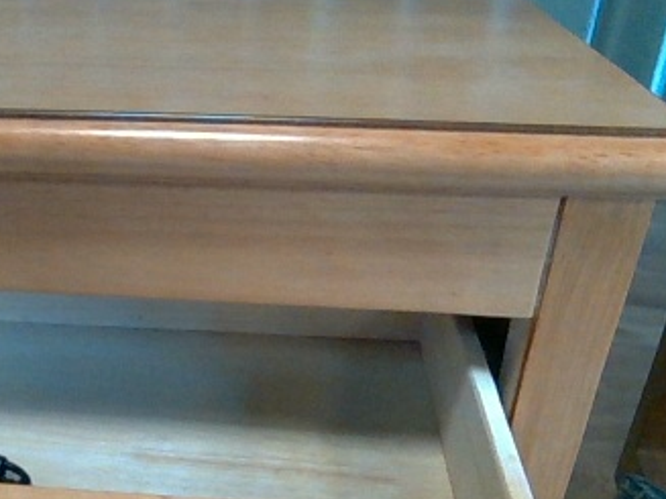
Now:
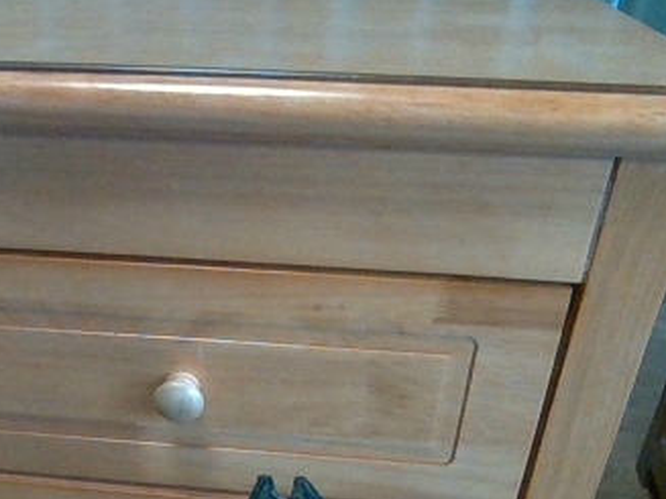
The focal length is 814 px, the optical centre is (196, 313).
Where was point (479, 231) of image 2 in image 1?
[429, 268]
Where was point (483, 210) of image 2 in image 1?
[432, 248]
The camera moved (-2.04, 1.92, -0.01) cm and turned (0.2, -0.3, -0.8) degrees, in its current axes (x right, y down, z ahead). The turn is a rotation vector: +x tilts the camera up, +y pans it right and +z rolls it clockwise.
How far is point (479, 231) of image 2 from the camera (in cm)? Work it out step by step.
Match in image 1: (429, 268)
Lens distortion: small
Without the rotation = (429, 268) rotated by (-0.2, 0.3, 0.8) degrees = (434, 274)
Shift in x = 434 - 479 = -45 px
Pixels from centre = 434 - 196 = 238 px
Depth = (focal length × move right - pixels from centre × move ahead) / shift = (814 × (-2.04) - 238 × (-0.01)) / (-45) = (-1660.56 - (-2.38)) / (-45) = -1658.18 / (-45) = 36.8 cm
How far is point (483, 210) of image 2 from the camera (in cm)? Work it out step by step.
Match in image 1: (432, 248)
Lens distortion: small
Without the rotation = (432, 248) rotated by (-0.2, 0.3, 0.8) degrees = (437, 254)
Shift in x = 437 - 483 = -46 px
Pixels from centre = 437 - 196 = 241 px
Depth = (focal length × move right - pixels from centre × move ahead) / shift = (814 × (-2.04) - 241 × (-0.01)) / (-46) = (-1660.56 - (-2.41)) / (-46) = -1658.15 / (-46) = 36.0 cm
